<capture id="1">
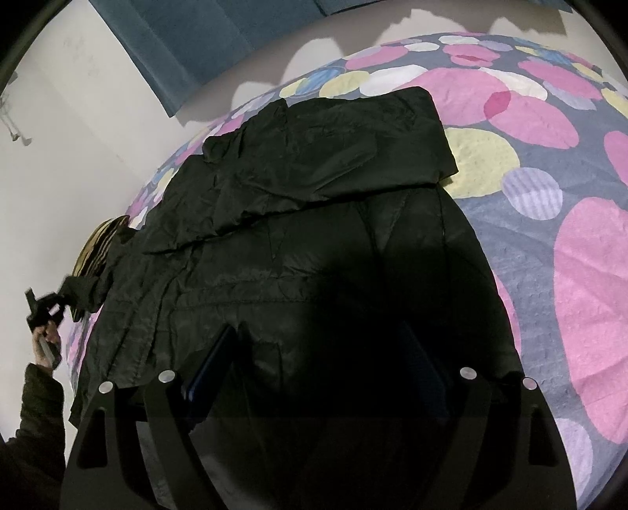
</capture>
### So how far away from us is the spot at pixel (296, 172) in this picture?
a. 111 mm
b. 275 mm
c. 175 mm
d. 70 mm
c.

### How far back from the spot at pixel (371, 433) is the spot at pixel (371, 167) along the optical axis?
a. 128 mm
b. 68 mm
b.

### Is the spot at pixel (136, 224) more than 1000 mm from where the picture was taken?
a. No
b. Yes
a.

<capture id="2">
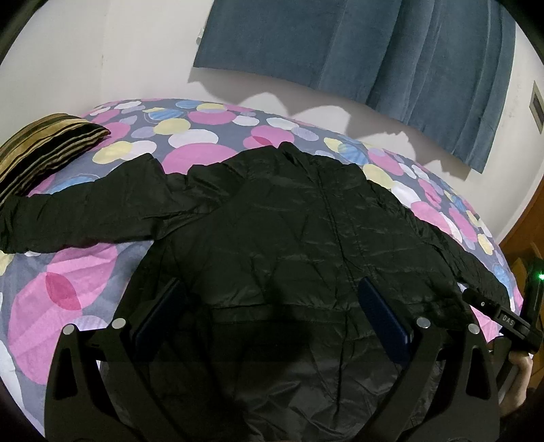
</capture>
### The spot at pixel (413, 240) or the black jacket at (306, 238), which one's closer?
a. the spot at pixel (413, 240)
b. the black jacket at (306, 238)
b.

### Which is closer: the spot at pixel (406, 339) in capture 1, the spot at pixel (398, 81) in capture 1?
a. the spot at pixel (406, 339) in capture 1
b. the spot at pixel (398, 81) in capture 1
a.

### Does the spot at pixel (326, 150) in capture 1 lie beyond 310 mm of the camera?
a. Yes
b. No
b.

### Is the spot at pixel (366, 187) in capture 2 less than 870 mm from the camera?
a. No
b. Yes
b.

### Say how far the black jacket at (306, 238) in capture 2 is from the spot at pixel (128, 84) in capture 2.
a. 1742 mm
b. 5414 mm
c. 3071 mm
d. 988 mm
d.

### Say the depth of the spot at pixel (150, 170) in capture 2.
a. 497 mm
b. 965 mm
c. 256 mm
c.

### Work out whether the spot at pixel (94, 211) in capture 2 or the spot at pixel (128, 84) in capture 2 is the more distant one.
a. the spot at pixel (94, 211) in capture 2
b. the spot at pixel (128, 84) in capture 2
b.

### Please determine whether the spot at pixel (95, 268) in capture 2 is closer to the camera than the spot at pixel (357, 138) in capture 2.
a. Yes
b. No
a.

